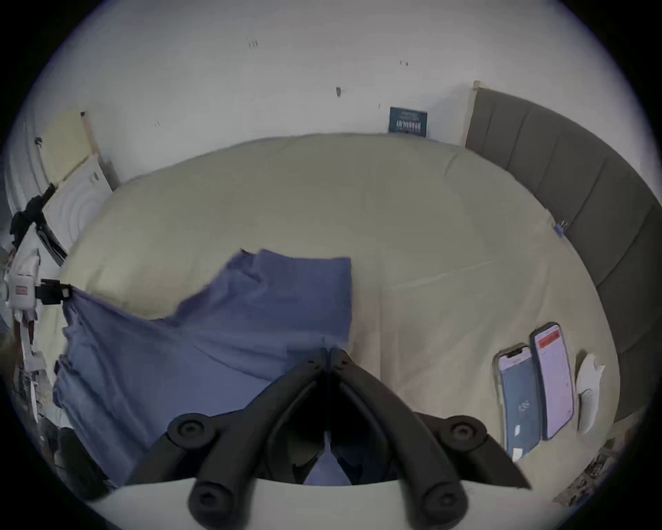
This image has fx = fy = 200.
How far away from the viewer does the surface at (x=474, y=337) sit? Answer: It's roughly 17.2 centimeters from the lens.
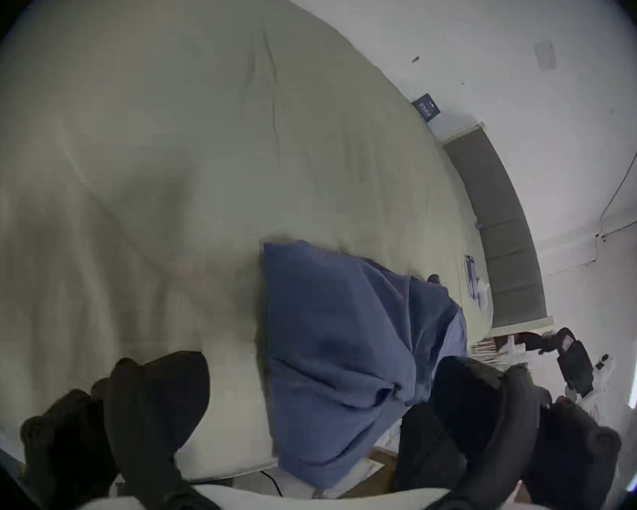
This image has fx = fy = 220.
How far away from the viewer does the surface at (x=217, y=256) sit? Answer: It's roughly 12.4 centimeters from the lens.
